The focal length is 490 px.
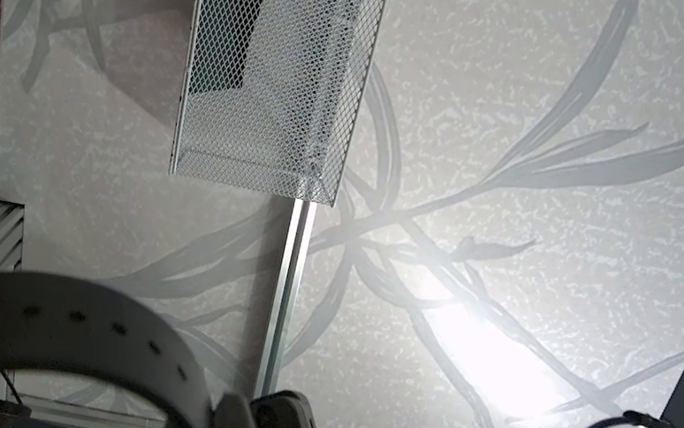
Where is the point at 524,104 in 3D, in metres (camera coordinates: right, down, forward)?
(0.213, -0.131, 0.667)

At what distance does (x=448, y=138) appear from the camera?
0.664 m

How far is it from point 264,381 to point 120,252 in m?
0.266

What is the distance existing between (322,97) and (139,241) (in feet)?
0.991

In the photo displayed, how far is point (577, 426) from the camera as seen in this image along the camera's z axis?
0.867 m

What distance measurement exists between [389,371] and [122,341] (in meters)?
0.737

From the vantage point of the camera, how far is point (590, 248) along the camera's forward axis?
0.759 metres

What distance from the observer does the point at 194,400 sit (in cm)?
7.9

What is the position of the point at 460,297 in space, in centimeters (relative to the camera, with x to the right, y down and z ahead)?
(14.7, 10.1, 75.1)

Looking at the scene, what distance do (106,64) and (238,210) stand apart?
245 mm

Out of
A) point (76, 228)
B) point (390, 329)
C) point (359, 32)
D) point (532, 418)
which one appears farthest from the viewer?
point (532, 418)

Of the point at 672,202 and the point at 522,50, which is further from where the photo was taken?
the point at 672,202

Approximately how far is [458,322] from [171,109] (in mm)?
481

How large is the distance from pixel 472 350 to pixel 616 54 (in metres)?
0.401

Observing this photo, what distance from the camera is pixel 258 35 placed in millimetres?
534

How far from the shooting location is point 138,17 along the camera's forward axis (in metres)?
0.522

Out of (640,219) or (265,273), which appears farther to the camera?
(640,219)

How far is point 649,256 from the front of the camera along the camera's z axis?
77.9 centimetres

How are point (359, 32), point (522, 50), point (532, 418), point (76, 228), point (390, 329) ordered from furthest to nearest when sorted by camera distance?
point (532, 418), point (390, 329), point (522, 50), point (76, 228), point (359, 32)

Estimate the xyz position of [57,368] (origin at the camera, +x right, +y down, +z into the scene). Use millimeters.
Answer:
(-39, 20, 63)

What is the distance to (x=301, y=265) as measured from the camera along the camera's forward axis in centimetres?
65.9

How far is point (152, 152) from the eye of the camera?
0.585m

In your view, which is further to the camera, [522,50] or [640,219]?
[640,219]
